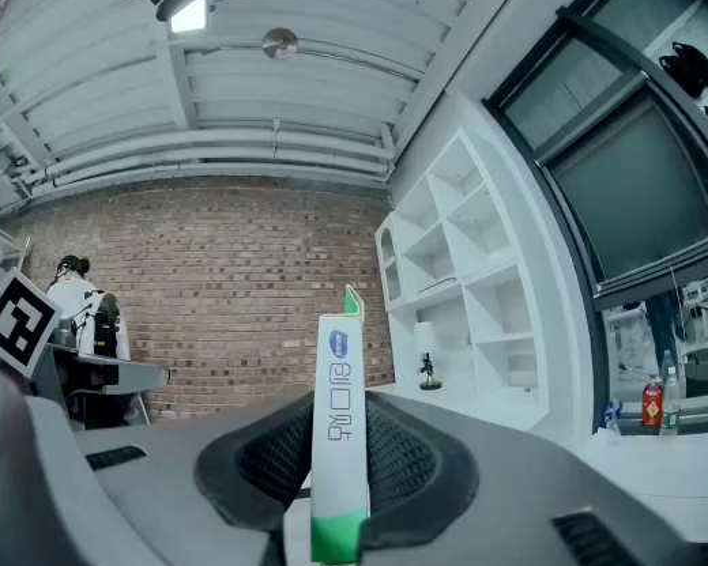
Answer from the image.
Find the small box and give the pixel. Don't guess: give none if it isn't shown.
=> [341, 400]
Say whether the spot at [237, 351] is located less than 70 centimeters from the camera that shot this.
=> no
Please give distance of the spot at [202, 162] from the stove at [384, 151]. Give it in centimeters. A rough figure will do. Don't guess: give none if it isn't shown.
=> none
